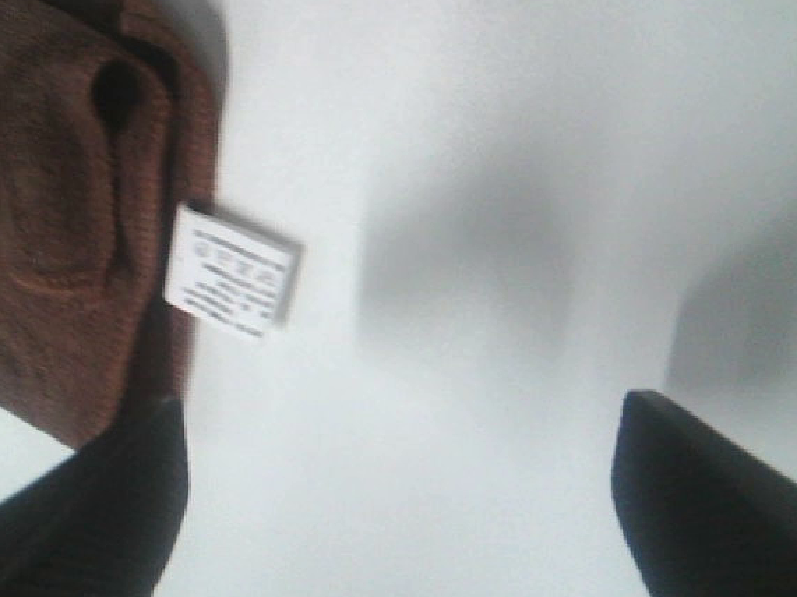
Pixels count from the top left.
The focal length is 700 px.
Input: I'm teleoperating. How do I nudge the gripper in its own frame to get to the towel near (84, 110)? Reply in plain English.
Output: 0.070m left, 0.048m up and 0.064m forward, gripper frame.
